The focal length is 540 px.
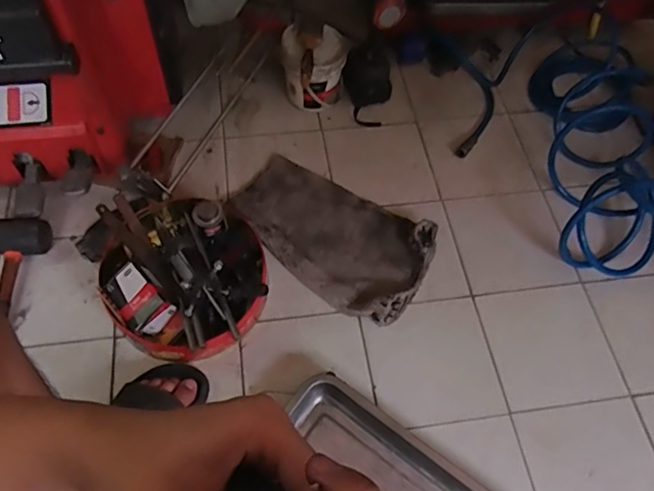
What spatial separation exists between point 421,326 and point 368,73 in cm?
50.5

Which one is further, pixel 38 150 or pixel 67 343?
pixel 38 150

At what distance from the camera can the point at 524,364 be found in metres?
0.868

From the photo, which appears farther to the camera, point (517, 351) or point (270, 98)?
point (270, 98)

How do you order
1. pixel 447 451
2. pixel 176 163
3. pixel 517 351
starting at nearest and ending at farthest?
pixel 447 451 → pixel 517 351 → pixel 176 163

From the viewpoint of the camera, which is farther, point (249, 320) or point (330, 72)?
point (330, 72)

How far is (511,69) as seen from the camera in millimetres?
1183

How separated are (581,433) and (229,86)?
0.861 meters

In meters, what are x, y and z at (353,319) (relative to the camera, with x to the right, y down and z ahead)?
(0.043, 0.121, 0.876)

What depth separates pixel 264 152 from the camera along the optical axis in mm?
1057

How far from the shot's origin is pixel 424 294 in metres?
0.917

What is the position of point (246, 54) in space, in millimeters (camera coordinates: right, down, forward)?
(-159, -376, 1055)

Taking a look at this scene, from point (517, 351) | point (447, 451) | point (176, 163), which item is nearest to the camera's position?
point (447, 451)

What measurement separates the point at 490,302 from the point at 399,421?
0.870 feet

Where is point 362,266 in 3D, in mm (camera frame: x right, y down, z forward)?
(60, 37, 930)

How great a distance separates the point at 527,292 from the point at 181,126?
28.38 inches

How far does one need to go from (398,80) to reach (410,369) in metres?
0.645

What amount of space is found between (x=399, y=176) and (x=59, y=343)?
657 mm

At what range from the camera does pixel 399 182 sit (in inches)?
40.37

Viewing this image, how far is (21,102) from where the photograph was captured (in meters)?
0.753

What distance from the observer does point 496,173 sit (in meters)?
1.052

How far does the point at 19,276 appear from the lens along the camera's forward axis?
872mm

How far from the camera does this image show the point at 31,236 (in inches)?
34.46
